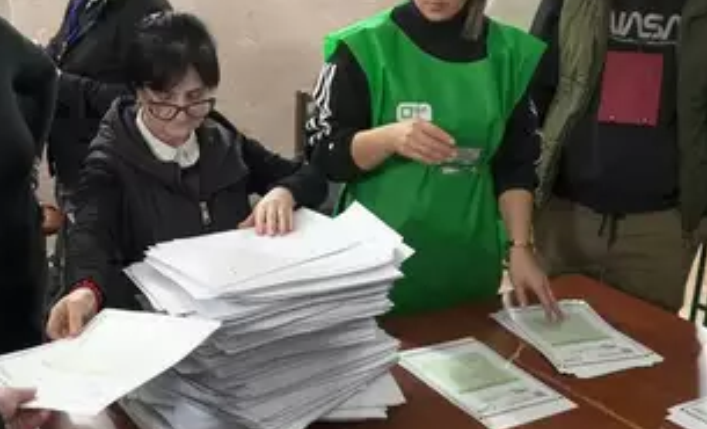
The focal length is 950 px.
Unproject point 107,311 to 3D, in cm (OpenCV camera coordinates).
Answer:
(-35, 14, 131)

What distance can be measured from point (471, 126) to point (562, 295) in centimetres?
39

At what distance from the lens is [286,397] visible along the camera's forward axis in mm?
1346

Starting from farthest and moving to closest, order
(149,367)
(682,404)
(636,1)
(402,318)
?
(636,1)
(402,318)
(682,404)
(149,367)

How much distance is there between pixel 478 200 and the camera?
6.61 feet

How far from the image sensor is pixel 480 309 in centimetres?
187

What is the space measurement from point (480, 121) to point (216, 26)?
2095 mm

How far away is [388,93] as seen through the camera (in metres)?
1.96

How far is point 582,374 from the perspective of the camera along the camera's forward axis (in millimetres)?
1602

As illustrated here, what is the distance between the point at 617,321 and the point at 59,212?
1666mm

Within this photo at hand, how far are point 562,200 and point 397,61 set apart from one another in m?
0.77

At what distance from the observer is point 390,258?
1425mm

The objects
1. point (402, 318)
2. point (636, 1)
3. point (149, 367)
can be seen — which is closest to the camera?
point (149, 367)

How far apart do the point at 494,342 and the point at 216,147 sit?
619 mm

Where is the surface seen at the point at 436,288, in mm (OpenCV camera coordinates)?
(172, 155, 1988)

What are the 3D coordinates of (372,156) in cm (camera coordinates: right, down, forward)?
(4, -11, 190)

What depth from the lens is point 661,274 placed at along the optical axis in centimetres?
248

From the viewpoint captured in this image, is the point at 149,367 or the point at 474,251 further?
the point at 474,251

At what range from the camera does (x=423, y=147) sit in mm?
1819

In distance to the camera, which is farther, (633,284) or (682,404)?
(633,284)

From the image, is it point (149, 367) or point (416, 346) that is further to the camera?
point (416, 346)

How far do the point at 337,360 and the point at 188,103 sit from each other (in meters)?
0.55

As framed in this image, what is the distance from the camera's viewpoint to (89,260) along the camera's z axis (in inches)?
61.7
